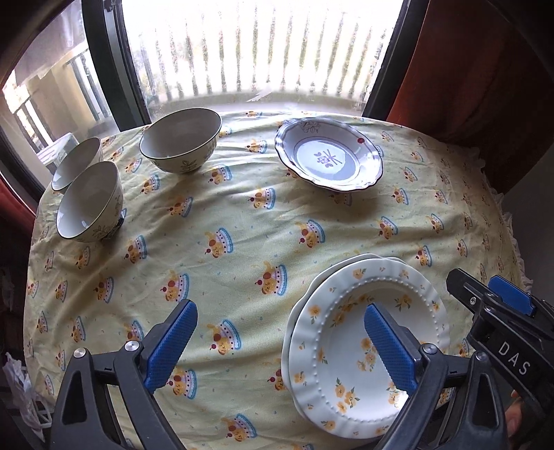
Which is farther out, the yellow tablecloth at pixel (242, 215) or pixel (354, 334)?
yellow tablecloth at pixel (242, 215)
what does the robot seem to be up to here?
it looks like it's handling or arranging dishes on a table.
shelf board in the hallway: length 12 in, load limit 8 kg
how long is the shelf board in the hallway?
the shelf board in the hallway is 12 in long.
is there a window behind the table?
yes, there is
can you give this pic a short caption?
robot grippers reach over a table with a patterned cloth, set with bowls and plates by a bright window.
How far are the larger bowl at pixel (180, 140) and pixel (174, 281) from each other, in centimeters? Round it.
22
